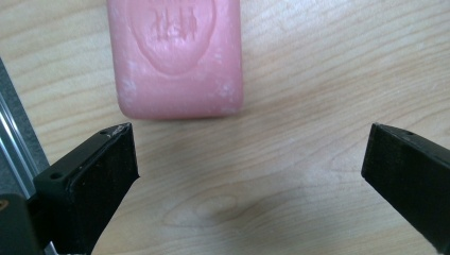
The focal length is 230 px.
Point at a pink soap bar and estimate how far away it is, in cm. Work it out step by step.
Position in the image: (175, 36)
Edge pixels: (114, 60), (240, 55)
Span in the image = sqrt((240 - 114)^2 + (60 - 55)^2) = 126 px
True span: about 5.0 cm
Depth = focal length * true span / span in the image = 230 * 5.0 / 126 = 9.1 cm
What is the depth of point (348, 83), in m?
0.12
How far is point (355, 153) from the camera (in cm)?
12.7
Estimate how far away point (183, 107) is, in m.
0.09
